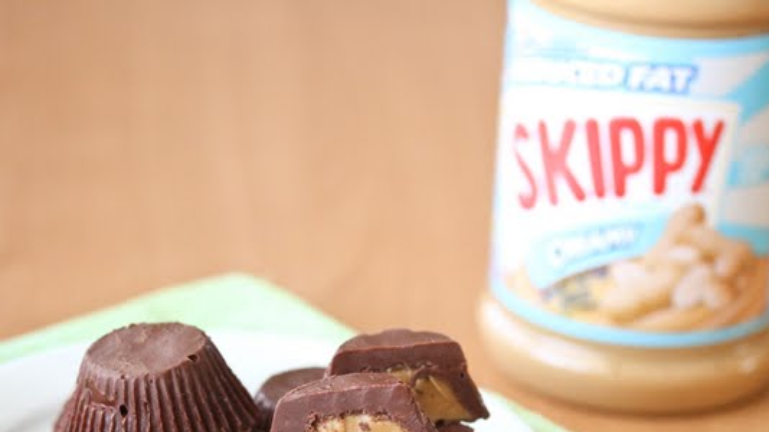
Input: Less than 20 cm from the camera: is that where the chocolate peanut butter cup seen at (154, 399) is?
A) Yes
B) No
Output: B) No
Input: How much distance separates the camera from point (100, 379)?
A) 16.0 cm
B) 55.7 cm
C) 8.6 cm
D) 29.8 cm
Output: B) 55.7 cm
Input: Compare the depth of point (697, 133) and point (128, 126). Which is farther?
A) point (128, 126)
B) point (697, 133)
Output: A) point (128, 126)
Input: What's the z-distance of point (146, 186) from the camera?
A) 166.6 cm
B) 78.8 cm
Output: B) 78.8 cm
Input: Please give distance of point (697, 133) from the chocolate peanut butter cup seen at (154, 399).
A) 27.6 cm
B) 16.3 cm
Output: B) 16.3 cm
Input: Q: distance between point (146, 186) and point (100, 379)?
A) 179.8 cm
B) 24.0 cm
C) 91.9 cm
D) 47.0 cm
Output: B) 24.0 cm
